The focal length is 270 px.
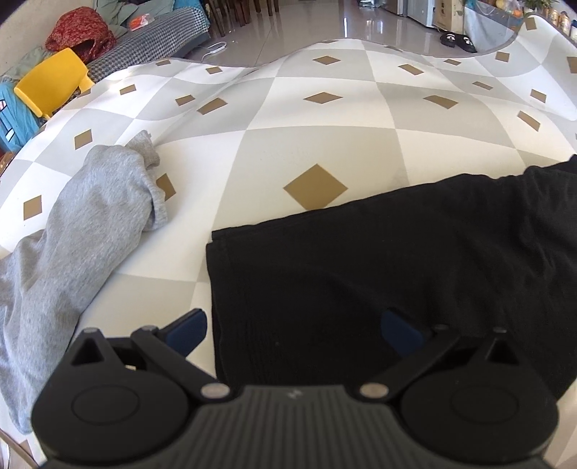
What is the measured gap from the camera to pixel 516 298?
145mm

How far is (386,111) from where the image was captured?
28.9cm

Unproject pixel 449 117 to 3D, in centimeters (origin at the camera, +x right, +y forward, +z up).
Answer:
(20.2, 27.6, 17.0)

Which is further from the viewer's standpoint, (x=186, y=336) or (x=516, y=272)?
(x=516, y=272)

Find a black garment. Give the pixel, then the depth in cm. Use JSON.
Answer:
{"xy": [378, 260], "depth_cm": 18.3}

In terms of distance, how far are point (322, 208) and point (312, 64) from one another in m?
0.377

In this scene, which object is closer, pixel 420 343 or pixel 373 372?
pixel 420 343

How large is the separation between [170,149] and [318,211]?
0.224 meters

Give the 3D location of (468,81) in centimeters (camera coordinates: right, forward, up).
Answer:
(38.1, 41.0, 36.7)

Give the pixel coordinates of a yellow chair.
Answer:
(51,84)

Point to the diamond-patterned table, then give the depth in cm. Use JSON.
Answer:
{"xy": [317, 129], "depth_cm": 28.0}

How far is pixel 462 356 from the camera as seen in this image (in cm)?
7.8

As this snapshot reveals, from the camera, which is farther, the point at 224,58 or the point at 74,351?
the point at 224,58

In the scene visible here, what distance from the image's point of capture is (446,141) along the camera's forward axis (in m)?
0.253

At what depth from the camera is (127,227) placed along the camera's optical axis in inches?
7.81

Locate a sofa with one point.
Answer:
(144, 36)

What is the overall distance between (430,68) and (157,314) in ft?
2.231

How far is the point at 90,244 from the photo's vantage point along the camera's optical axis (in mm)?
188

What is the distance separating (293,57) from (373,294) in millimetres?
525

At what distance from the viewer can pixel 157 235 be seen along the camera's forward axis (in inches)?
9.07

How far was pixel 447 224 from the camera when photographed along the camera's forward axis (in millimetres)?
191

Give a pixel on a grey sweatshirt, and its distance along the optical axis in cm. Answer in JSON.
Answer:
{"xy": [79, 234], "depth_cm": 19.1}
